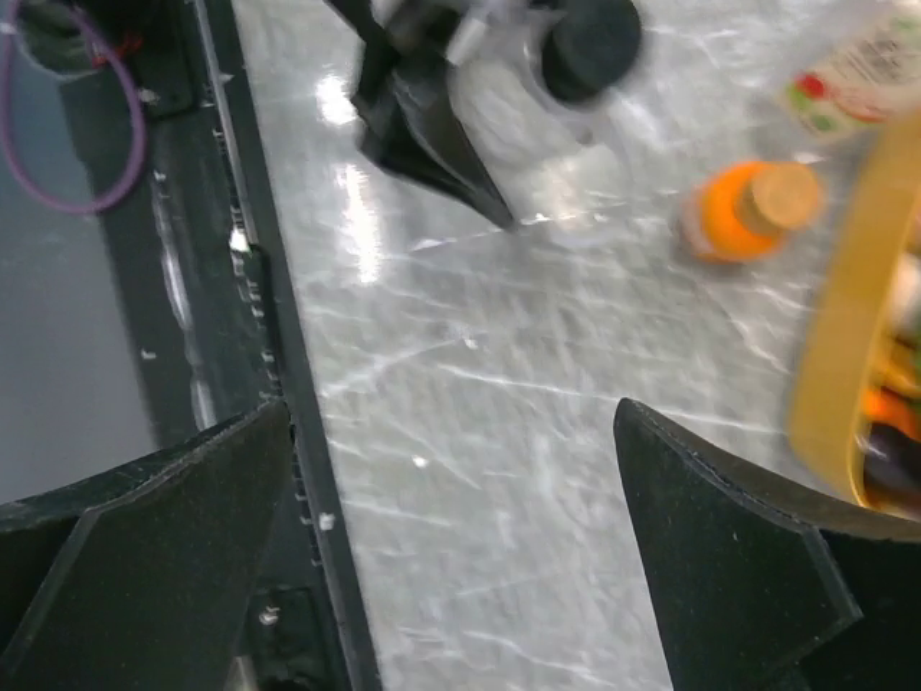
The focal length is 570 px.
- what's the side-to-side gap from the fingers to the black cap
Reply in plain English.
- Looks like 40 mm to the right.
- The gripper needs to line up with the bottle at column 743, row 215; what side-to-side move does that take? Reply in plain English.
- Roughly 168 mm to the right.
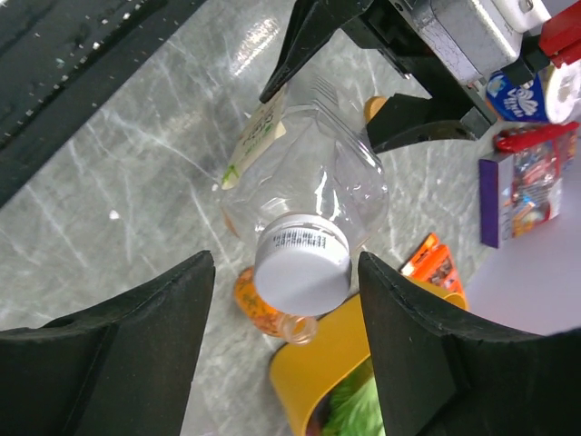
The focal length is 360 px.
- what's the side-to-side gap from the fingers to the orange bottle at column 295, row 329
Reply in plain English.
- Looks like 3 mm to the right.
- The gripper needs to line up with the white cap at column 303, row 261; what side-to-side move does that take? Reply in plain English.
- Roughly 8 mm to the right.
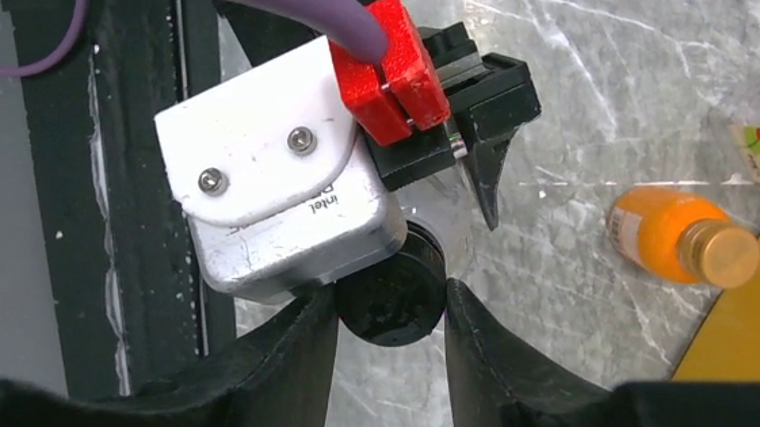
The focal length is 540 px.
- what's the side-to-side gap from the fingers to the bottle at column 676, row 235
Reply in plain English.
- Looks like 181 mm to the right.
